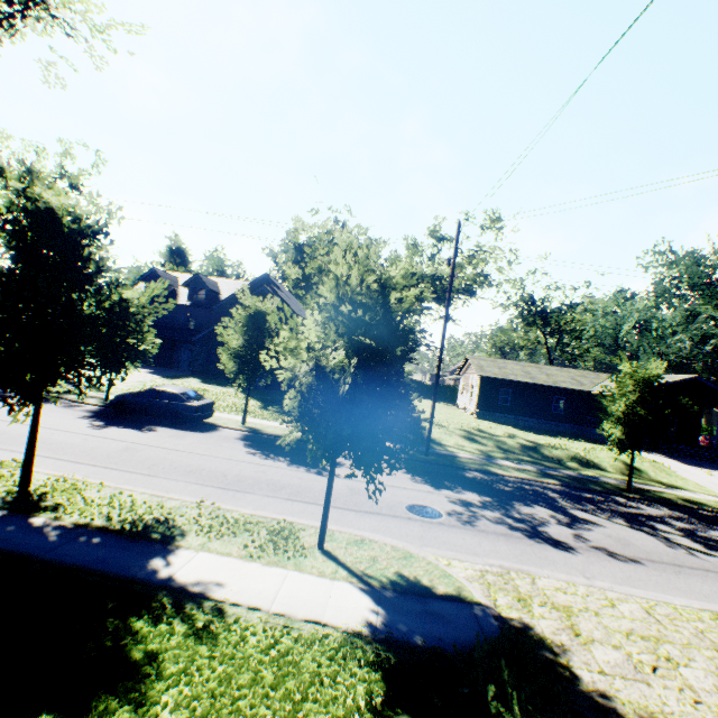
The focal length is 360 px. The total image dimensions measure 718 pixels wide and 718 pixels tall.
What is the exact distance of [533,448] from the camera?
2366cm

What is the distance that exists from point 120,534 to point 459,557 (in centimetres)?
715

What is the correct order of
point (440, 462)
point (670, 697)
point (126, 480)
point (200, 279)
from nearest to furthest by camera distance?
point (670, 697)
point (126, 480)
point (440, 462)
point (200, 279)

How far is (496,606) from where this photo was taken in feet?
21.4

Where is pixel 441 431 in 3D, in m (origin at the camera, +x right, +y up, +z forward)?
(5.71, -5.01, 24.86)

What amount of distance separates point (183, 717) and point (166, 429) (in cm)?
1433

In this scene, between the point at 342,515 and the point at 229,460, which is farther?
the point at 229,460

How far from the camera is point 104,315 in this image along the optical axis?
8852 millimetres

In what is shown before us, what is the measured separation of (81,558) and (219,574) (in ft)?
7.66

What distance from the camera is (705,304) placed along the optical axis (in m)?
65.0

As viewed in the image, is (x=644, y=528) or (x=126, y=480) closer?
(x=126, y=480)

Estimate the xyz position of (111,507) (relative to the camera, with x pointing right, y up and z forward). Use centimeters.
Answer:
(-550, -331, 799)

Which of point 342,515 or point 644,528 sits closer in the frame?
point 342,515

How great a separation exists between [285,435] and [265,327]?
43.8ft

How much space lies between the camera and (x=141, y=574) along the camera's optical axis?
590cm

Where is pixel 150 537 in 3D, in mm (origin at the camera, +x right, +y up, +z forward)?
(-4065, -3495, 7012)

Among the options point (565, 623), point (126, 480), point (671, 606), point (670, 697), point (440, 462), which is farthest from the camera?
point (440, 462)

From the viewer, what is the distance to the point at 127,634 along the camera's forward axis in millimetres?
4617

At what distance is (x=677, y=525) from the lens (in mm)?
13094

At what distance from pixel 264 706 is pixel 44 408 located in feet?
60.9

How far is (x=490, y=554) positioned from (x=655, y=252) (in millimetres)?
88055

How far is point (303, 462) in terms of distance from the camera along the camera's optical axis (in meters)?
14.0

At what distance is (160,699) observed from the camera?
3.73m
